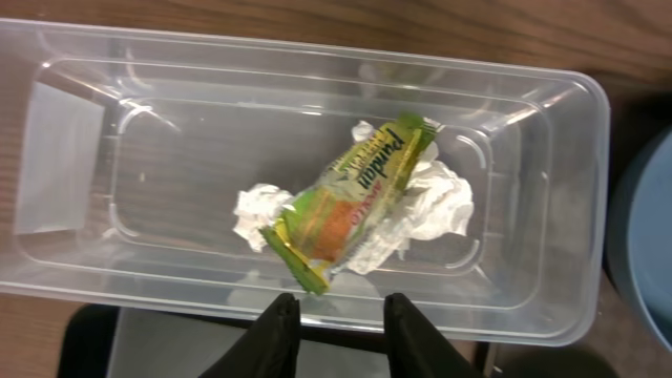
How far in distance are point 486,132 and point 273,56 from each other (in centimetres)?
17.3

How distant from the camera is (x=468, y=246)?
26.1 centimetres

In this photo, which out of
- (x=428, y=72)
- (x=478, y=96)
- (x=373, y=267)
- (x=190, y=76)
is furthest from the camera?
(x=190, y=76)

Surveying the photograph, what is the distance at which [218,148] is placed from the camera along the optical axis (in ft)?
0.876

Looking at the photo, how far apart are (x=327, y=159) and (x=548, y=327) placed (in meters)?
0.175

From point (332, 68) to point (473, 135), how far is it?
0.135m

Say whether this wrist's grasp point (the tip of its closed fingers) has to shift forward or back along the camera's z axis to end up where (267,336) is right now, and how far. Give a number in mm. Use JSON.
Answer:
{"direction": "back", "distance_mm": 25}

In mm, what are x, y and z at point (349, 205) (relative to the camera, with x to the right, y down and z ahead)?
(7, 10, 224)

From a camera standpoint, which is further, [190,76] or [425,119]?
[190,76]

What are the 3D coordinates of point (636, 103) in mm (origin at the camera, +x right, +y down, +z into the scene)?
(233, -68, 264)

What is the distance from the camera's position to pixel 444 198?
0.748 ft

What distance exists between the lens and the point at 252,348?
0.065 m

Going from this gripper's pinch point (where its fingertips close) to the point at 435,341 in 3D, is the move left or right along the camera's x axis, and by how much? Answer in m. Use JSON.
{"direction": "right", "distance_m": 0.020}

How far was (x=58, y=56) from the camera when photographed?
0.650 feet

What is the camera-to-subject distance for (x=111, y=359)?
264mm

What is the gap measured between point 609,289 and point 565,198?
142 millimetres

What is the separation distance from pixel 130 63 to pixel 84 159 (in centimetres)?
8.9

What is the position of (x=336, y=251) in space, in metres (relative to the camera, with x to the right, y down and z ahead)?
(-0.001, 0.038, 0.212)

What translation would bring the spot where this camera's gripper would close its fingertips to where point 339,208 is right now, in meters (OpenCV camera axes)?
(0.002, -0.022, 0.126)

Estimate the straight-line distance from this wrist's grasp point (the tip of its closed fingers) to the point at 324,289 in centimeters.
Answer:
10.4

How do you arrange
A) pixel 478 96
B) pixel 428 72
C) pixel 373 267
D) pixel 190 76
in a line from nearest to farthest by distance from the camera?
pixel 428 72 < pixel 478 96 < pixel 373 267 < pixel 190 76

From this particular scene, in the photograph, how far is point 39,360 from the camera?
0.883 ft

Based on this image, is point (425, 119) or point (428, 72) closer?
point (428, 72)

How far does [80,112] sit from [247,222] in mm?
138

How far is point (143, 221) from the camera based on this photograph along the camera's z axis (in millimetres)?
267

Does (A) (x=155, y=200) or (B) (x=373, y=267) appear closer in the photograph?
(B) (x=373, y=267)

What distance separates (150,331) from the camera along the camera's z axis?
26.4 cm
